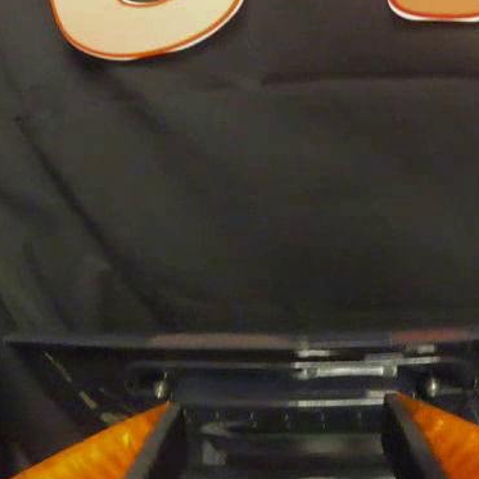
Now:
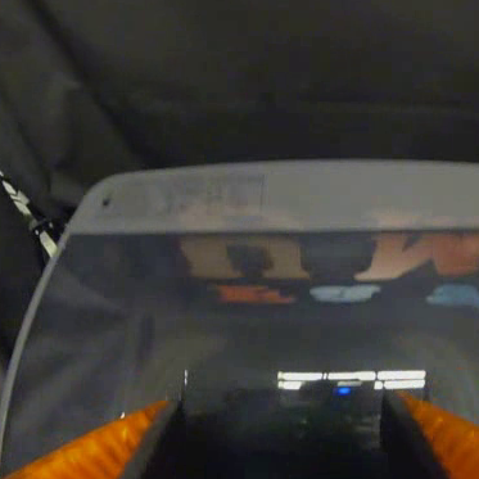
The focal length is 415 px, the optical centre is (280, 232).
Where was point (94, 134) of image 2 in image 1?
[128, 314]
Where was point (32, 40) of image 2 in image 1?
[63, 225]
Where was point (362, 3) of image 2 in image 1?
[377, 222]
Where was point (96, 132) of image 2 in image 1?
[130, 313]
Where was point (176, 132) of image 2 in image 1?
[204, 323]
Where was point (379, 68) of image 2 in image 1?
[391, 280]
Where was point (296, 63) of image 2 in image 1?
[313, 276]
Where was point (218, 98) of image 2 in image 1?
[243, 300]
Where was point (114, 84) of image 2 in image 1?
[145, 277]
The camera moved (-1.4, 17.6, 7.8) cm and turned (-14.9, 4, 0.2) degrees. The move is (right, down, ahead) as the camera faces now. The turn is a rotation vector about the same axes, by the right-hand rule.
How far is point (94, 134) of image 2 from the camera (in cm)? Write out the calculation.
In image 1: (128, 314)
Lens distortion: too large to triangulate
Depth ≈ 62.5 cm
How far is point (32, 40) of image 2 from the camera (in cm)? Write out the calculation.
In image 1: (63, 225)
Lens distortion: too large to triangulate
Depth ≈ 48.7 cm
